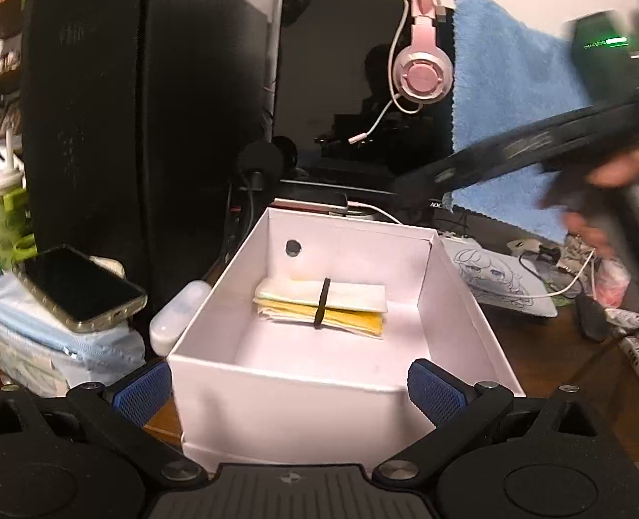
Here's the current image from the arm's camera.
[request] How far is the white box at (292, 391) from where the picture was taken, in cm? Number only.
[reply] 18.8
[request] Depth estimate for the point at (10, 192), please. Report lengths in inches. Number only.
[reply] 14.7
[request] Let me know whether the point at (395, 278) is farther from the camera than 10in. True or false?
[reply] true
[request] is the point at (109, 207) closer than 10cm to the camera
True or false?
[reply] false
